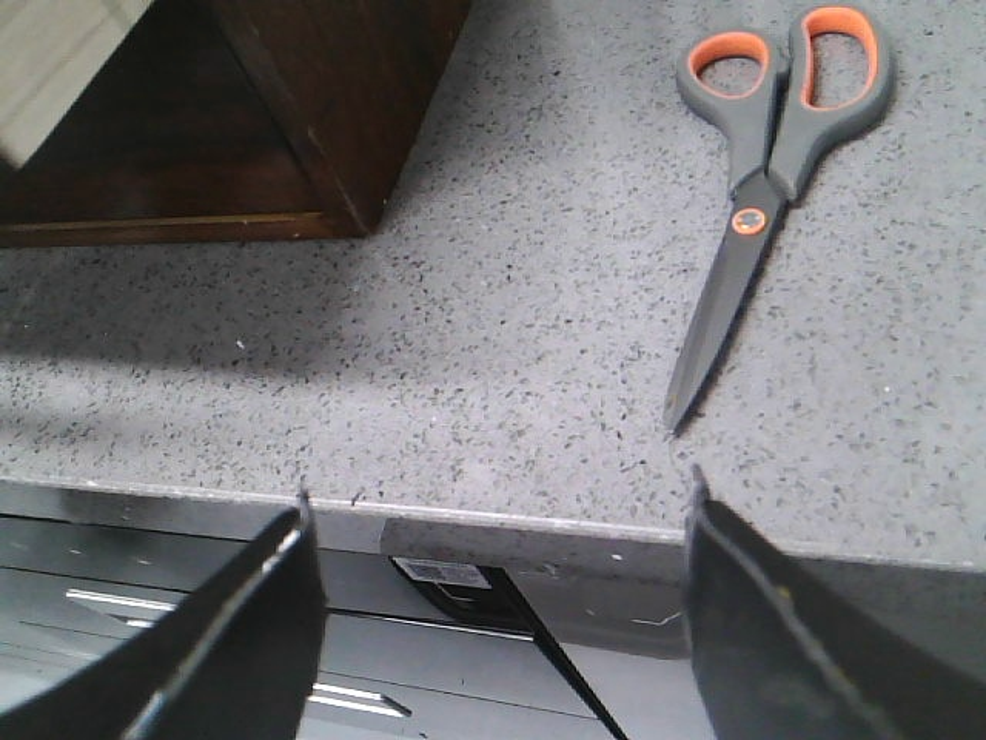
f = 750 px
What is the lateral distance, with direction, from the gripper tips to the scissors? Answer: 100 mm to the right
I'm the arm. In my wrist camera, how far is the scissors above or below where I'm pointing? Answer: 47 mm up
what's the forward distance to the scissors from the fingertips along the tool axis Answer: 176 mm
